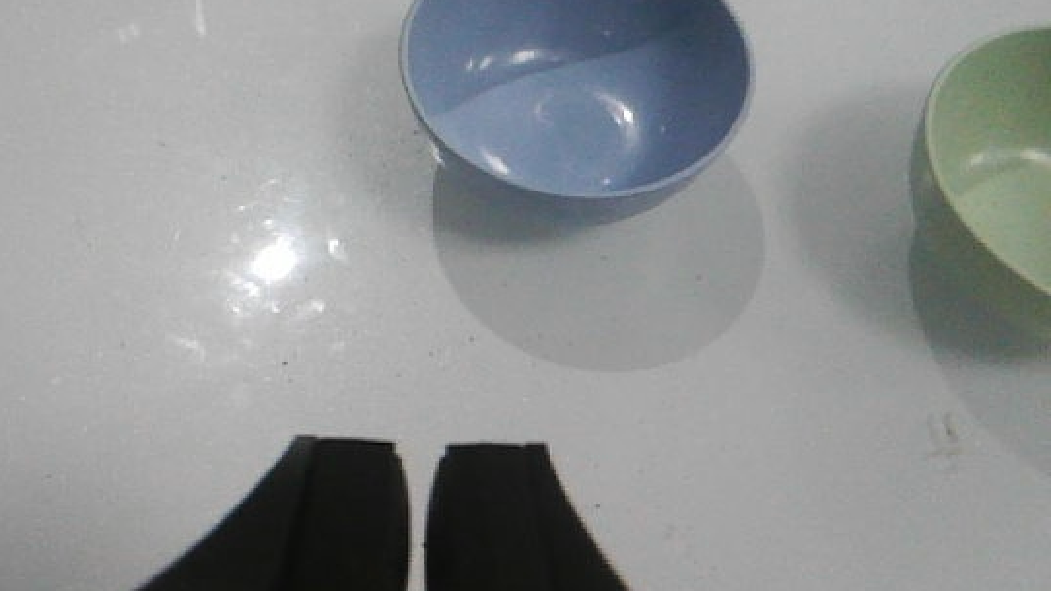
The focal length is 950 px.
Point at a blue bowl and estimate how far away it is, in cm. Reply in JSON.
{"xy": [577, 67], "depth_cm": 42.3}
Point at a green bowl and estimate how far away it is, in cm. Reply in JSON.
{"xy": [983, 140], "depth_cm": 39.8}
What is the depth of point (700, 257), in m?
0.386
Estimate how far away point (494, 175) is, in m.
0.337
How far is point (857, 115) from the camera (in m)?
0.421
